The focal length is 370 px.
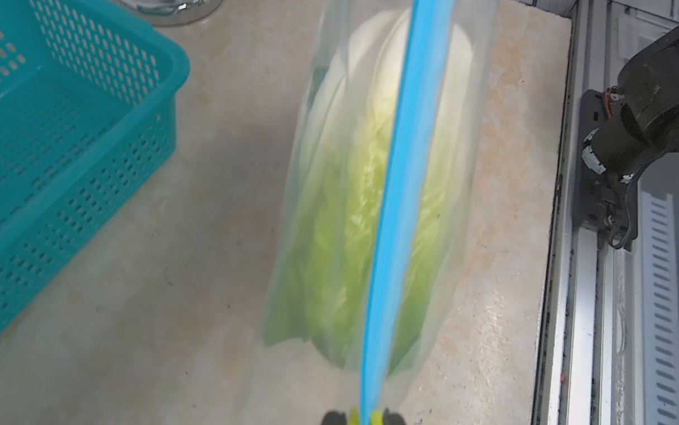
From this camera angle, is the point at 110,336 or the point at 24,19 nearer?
the point at 110,336

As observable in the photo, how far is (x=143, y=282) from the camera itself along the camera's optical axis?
0.34 meters

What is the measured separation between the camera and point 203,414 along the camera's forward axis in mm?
305

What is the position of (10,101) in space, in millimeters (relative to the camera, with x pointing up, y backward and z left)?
(108, -403, 341)

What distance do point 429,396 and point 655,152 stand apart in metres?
0.32

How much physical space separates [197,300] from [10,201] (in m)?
0.20

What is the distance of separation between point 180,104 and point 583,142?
0.47 metres

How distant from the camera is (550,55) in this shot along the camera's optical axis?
50.9cm

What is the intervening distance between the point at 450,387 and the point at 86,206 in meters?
0.34

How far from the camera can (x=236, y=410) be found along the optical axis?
1.008 feet

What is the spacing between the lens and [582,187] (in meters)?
0.41

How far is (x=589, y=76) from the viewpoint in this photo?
1.579 ft

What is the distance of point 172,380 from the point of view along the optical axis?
1.029 feet

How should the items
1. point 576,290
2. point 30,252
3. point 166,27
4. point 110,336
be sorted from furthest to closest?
1. point 166,27
2. point 576,290
3. point 110,336
4. point 30,252

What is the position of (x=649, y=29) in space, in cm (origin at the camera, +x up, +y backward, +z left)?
(25.3, -53.5, -45.5)

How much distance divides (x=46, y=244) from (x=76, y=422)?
130 mm

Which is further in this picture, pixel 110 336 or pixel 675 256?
pixel 675 256

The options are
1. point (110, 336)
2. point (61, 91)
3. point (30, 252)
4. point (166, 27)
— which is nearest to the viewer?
point (30, 252)

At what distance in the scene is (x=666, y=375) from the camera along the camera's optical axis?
341mm

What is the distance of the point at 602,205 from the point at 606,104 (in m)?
0.14

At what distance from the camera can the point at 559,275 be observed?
14.70 inches

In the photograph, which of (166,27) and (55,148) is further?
(166,27)

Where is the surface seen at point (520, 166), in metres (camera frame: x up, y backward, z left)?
(0.050, -0.428, -0.211)
